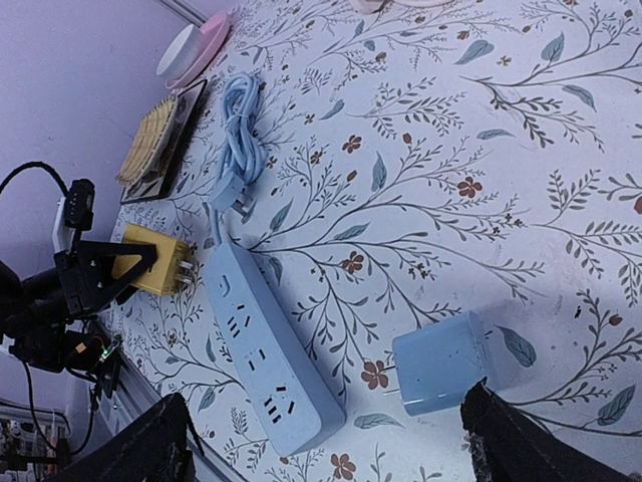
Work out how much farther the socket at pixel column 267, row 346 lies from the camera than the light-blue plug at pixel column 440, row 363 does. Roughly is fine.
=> 67 millimeters.
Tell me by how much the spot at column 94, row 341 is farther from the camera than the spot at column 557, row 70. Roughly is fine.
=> 271 millimeters.
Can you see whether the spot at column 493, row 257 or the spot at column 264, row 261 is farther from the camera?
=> The spot at column 264, row 261.
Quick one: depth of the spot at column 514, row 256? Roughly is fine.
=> 160 millimeters.
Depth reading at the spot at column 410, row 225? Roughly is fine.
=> 206 millimeters.
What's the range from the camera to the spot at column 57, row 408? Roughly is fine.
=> 556 millimeters.
